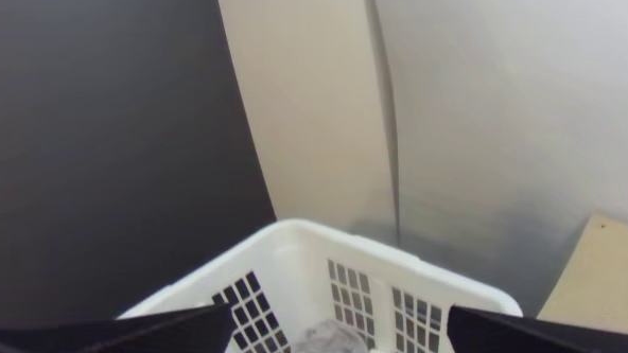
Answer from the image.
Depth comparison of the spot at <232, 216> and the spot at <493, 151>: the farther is the spot at <232, 216>.
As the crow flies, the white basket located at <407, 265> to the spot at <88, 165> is 33.1 inches.
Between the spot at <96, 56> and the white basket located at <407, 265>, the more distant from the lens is the spot at <96, 56>.
